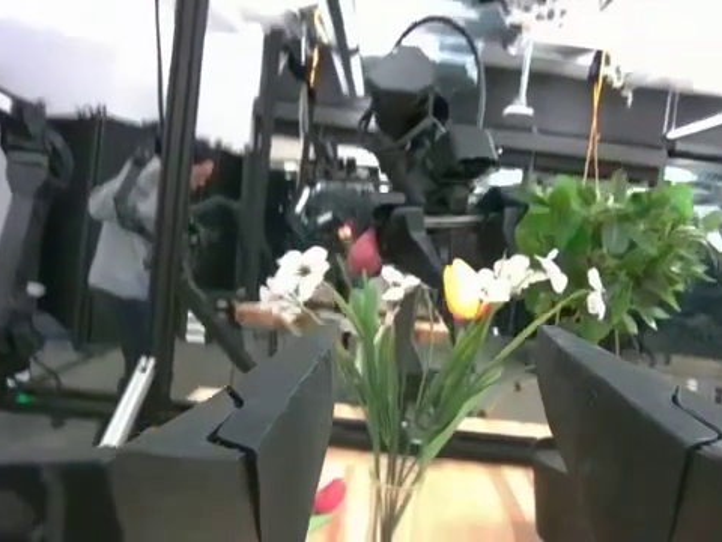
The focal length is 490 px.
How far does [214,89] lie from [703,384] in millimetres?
4990

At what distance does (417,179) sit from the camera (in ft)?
1.484

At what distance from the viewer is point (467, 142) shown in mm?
421

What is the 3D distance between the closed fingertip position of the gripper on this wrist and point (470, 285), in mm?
289

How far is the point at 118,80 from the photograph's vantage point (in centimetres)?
376.7

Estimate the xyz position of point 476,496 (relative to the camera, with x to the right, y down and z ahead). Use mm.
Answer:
(154, 300, 643)

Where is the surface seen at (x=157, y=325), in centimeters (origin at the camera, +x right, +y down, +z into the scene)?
(-30.1, 8.2, 75.7)

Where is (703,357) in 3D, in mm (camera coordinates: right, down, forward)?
(3185, 807, 4282)

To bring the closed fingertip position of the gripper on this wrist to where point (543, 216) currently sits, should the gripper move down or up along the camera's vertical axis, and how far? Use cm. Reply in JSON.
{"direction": "up", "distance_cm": 7.3}

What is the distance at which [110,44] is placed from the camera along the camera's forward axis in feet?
12.281

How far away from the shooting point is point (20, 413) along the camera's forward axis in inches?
30.93

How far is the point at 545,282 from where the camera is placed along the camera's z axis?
1.648ft

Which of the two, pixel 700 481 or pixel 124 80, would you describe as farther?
pixel 124 80

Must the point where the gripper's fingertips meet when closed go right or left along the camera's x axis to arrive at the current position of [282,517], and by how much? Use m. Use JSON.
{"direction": "left", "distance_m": 0.031}

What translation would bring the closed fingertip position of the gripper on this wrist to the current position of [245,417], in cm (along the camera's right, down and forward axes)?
(-3.5, 0.2, -4.1)

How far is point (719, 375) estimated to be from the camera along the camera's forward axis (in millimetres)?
4168

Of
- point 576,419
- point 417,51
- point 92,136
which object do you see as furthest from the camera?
point 92,136

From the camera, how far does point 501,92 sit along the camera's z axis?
14.791 ft

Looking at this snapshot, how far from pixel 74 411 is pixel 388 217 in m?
0.644

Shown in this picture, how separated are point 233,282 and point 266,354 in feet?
1.340

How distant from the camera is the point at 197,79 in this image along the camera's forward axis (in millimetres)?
747

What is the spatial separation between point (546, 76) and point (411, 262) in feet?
15.843

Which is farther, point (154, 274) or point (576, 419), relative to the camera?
point (154, 274)

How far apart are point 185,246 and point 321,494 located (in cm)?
40.5

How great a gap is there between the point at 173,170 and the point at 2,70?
13.360ft

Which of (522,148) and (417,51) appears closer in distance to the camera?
(417,51)

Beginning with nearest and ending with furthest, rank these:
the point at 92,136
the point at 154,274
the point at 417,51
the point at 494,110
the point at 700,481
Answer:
the point at 700,481
the point at 417,51
the point at 154,274
the point at 92,136
the point at 494,110
